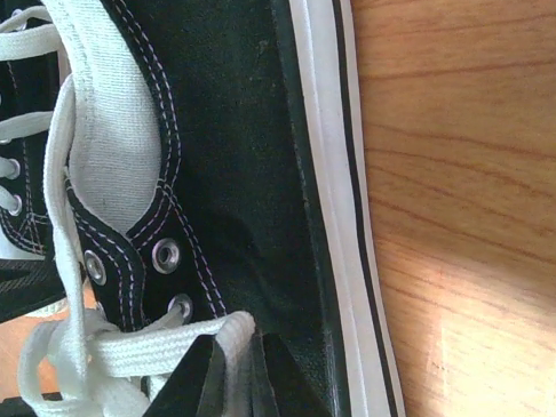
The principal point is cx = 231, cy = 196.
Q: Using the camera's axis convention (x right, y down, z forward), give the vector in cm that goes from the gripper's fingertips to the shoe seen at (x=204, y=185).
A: (-0.8, -3.7, 2.6)
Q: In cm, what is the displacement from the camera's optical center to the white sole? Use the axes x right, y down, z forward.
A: (3.6, 5.2, 11.1)
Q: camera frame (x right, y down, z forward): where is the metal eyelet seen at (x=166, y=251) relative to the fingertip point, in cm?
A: (-1.9, -1.9, 2.8)
